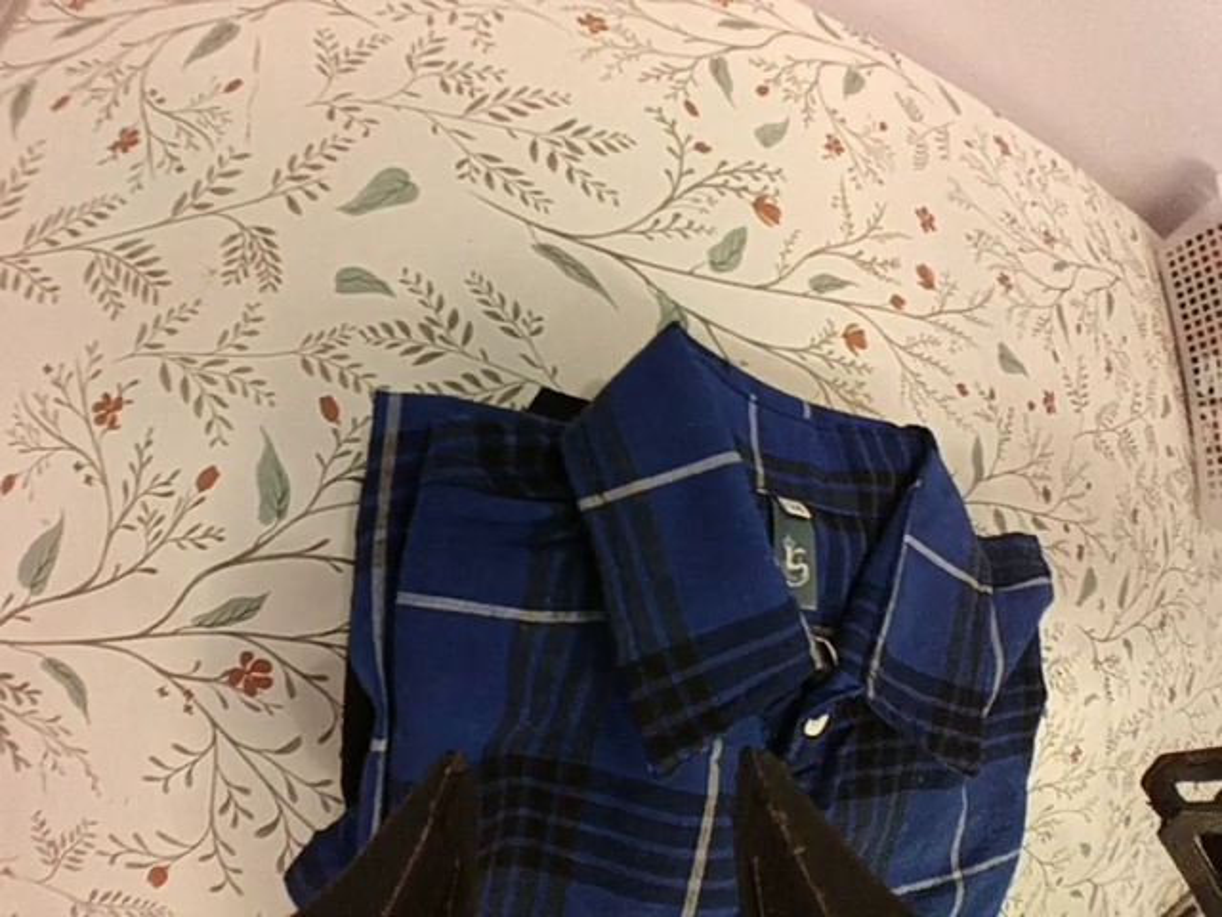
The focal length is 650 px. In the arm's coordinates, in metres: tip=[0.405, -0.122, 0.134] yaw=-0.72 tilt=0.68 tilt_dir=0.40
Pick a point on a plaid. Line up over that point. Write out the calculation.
Plaid: at (579, 619)
Where the gripper would land: (516, 691)
Gap right in the image ≈ 0.018 m
Gap up in the image ≈ 0.019 m
Image right, in the arm's axes = (cos(yaw), sin(yaw)) = (cos(-0.72), sin(-0.72)) = (0.752, -0.659)
Image up, in the arm's axes = (-sin(yaw), cos(yaw)) = (0.659, 0.752)
Move = gap right × image right + gap up × image up = 0.018 × (0.752, -0.659) + 0.019 × (0.659, 0.752) = (0.026, 0.002) m
Target = tip + move = (0.405, -0.122) + (0.026, 0.002) = (0.431, -0.120) m
Distance to move = √(0.026² + 0.002²) = 0.026 m
Lined up before moving (within 0.02 m)? 0.026 ≥ 0.02, so no
